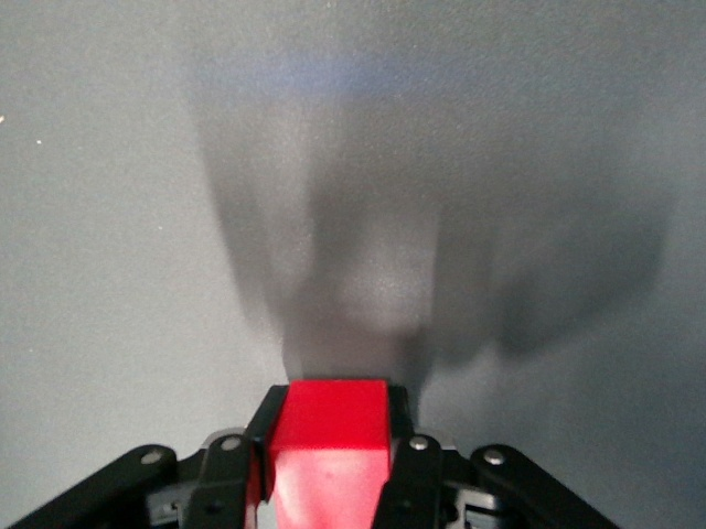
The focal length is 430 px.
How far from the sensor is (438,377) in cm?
15.2

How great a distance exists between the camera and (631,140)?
0.112 meters

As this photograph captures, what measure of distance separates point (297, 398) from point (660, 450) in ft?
0.439

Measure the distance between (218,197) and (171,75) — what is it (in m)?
0.036

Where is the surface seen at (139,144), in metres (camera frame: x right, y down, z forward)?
(-0.065, -0.036, 0.127)

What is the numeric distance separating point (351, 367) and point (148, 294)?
76 millimetres

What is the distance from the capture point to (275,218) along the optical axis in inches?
5.20

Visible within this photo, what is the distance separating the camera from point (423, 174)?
12.2cm

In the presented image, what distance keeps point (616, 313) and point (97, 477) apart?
15.2cm

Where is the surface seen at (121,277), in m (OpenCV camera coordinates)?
(-0.081, 0.004, 0.148)

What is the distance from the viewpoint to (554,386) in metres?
0.148

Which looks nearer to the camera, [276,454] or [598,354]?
[276,454]

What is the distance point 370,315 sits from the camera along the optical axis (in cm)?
14.4

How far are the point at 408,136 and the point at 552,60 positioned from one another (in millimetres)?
40

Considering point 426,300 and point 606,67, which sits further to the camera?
point 426,300

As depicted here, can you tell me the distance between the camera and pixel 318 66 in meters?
0.112

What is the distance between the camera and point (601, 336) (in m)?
0.138

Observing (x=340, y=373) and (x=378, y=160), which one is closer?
(x=378, y=160)

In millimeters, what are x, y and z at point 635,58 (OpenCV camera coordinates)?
(69, -51, 104)

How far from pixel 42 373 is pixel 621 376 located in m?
0.220

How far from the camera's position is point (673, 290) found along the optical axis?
0.421 feet
